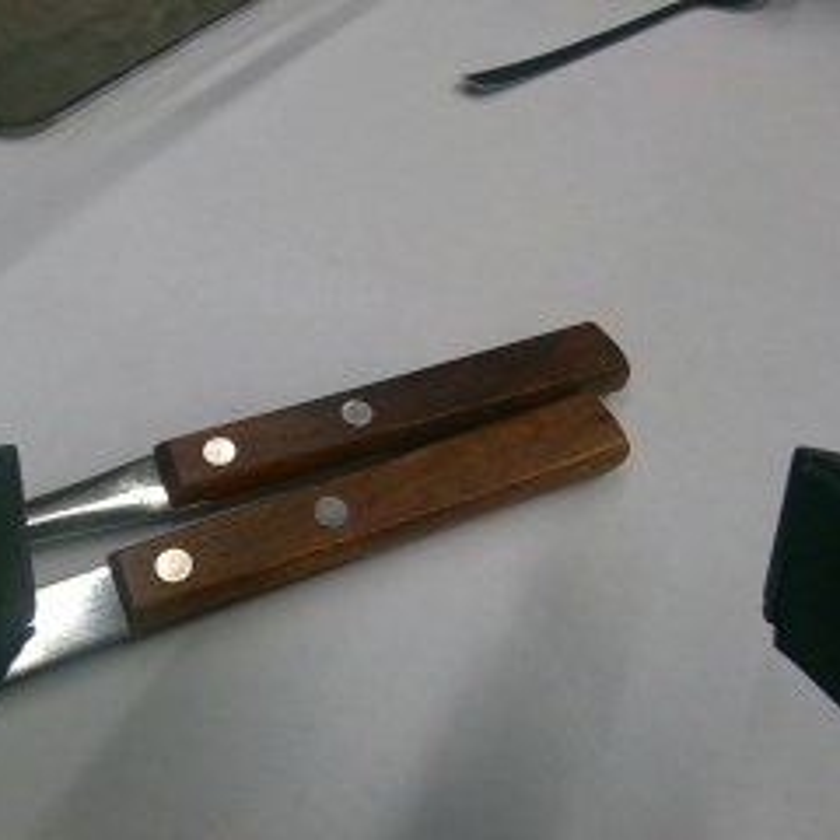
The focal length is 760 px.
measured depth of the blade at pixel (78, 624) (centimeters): 12
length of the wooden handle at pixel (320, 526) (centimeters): 10
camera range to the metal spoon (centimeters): 24
